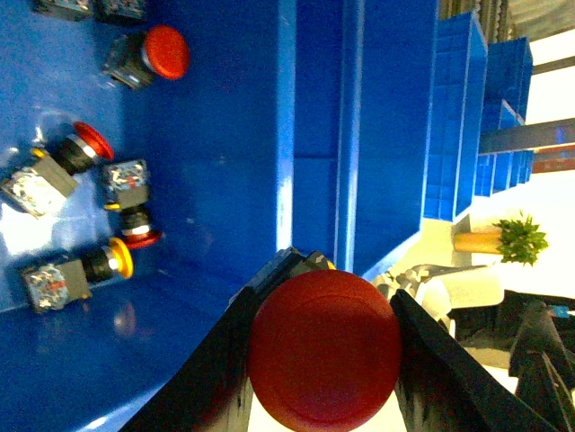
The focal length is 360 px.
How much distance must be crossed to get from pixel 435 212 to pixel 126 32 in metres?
0.732

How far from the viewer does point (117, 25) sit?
0.308 metres

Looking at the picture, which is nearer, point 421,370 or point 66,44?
point 421,370

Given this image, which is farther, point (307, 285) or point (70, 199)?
point (70, 199)

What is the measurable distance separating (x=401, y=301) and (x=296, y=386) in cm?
3.3

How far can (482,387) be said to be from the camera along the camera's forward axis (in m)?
0.061

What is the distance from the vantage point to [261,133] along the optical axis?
0.259m

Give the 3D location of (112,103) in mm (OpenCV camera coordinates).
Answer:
(-154, -103, 314)

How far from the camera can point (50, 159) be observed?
0.262 m

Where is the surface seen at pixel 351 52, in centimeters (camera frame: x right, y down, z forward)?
(6.0, -15.6, 33.2)

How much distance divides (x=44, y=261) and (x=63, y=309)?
0.042m

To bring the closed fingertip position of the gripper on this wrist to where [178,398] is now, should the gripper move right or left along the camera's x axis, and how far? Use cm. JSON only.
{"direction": "left", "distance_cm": 2.8}

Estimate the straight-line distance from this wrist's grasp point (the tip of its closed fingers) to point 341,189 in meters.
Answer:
0.256

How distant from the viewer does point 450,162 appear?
0.790 meters

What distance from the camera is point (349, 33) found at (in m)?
0.329

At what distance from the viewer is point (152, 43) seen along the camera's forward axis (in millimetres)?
276

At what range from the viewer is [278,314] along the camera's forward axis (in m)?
0.080

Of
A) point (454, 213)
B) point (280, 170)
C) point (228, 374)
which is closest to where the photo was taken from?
point (228, 374)

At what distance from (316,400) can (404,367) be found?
0.021 metres

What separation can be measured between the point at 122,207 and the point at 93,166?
4.1 centimetres

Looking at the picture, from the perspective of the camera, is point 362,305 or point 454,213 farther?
point 454,213

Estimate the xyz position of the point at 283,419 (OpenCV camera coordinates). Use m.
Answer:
(-0.001, 0.043, 0.076)

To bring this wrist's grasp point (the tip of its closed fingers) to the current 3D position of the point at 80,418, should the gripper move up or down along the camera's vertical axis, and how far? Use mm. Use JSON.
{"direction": "down", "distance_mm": 82}

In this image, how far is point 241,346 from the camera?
7.9cm

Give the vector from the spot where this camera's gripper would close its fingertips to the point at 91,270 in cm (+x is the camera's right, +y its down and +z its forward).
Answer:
(-17.2, 2.0, 19.5)

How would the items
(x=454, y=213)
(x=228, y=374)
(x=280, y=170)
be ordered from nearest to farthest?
(x=228, y=374) → (x=280, y=170) → (x=454, y=213)
